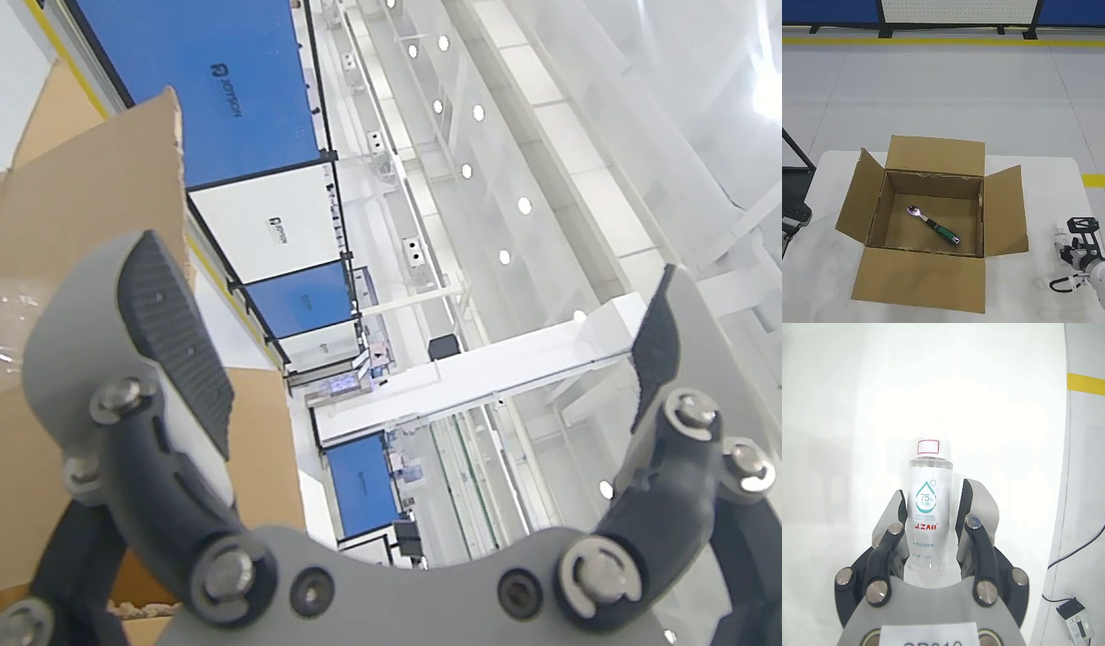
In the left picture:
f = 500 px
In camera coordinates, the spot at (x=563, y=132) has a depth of 6.7 meters.
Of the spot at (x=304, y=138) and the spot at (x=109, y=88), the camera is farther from the spot at (x=304, y=138).
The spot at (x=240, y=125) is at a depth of 2.9 meters.
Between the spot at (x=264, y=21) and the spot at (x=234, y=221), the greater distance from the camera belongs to the spot at (x=234, y=221).
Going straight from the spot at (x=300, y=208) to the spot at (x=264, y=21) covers 1.6 meters.
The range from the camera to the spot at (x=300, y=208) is 3.7 meters.
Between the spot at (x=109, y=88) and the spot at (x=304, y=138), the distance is 1.1 meters.
